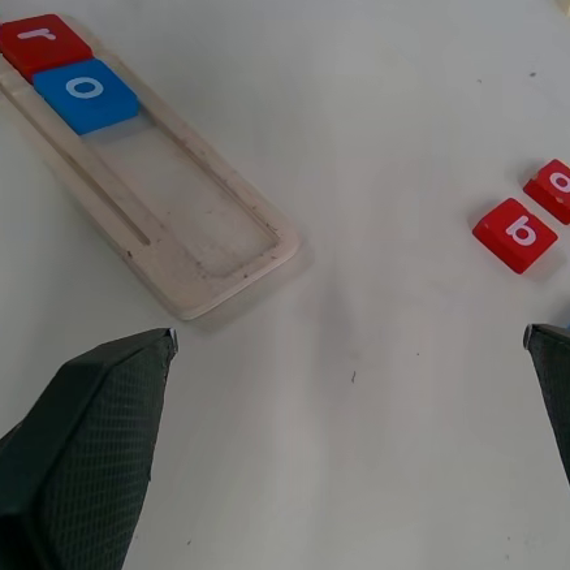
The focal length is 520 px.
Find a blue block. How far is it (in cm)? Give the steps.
Location: (82, 91)
Opposite edges: (52, 106), (122, 83)
Size in the image = √((122 − 52)² + (106 − 83)²) = 74 px
Physical size ≈ 3.4 cm
Depth = focal length × physical size ÷ size in the image = 520 × 3.4 ÷ 74 = 23.9 cm
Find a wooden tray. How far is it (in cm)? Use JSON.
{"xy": [193, 228], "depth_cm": 22.1}
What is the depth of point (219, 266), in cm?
21.4
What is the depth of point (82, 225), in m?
0.213
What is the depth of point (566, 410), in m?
0.088
